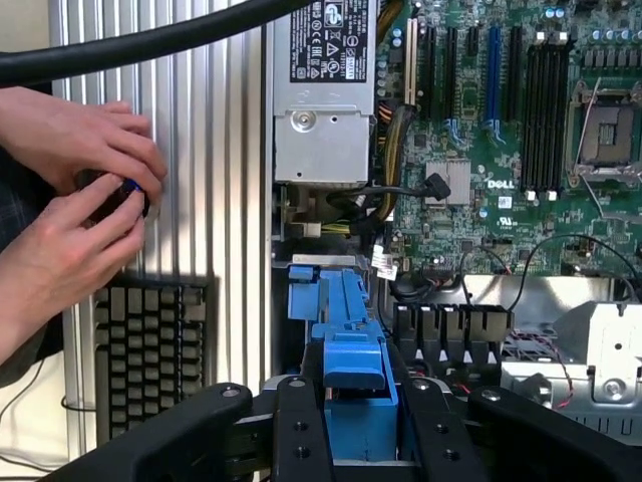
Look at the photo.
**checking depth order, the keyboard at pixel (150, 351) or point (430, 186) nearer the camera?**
The closer one is point (430, 186).

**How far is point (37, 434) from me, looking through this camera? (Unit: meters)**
I'd say 0.598 meters.

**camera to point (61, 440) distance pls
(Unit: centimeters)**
The camera is 59.5 centimeters from point (61, 440).

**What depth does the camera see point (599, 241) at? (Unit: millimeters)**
381 millimeters, roughly.

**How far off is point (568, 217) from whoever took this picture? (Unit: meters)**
Approximately 0.400 meters.

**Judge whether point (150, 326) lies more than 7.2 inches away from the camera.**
yep

